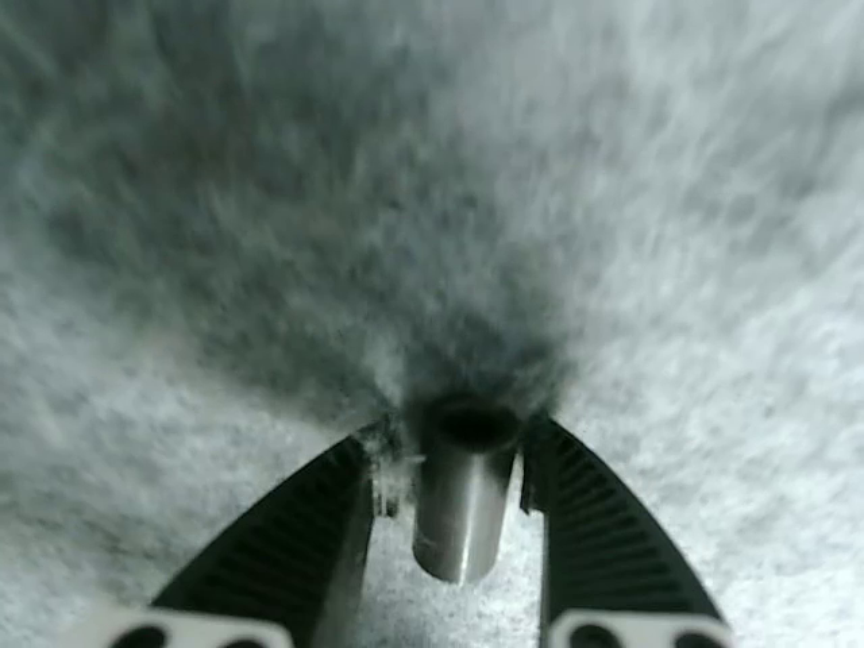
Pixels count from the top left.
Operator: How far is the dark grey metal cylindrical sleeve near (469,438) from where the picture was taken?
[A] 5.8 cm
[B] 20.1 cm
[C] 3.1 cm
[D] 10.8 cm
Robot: D
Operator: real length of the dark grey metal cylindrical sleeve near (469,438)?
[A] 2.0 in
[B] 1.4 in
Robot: B
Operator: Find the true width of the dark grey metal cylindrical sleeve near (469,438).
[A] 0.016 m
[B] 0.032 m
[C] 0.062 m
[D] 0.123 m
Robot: A
